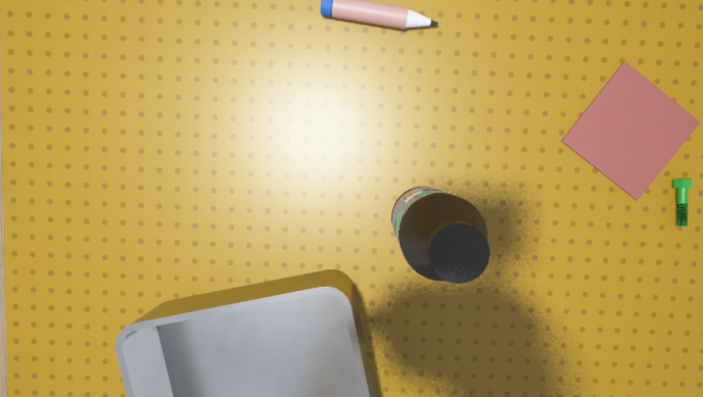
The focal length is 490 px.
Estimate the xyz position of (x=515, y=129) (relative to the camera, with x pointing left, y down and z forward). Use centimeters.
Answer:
(-13.4, -5.7, 39.5)

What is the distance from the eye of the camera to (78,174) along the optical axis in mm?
411

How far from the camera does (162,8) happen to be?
0.400 metres

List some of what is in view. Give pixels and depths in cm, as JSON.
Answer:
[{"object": "tile", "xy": [630, 131], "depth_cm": 38.9}, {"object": "bottle", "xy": [448, 242], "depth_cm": 23.7}, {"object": "bin", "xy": [253, 366], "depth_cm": 41.4}, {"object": "marker", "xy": [372, 12], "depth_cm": 37.8}, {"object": "bolt", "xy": [683, 199], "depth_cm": 38.4}]

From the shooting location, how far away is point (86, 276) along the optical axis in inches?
16.42

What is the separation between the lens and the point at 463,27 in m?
0.391

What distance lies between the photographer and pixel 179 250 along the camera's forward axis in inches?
16.25

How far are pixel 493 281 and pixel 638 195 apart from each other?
13.8 centimetres

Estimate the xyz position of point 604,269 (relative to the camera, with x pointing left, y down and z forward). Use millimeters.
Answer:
(-212, 60, 400)

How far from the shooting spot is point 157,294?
41.6 cm

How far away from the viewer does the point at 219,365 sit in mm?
415

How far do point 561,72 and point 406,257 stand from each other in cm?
22.0

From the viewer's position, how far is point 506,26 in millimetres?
390

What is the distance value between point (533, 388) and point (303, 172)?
0.878ft

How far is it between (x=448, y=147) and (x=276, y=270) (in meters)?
0.175
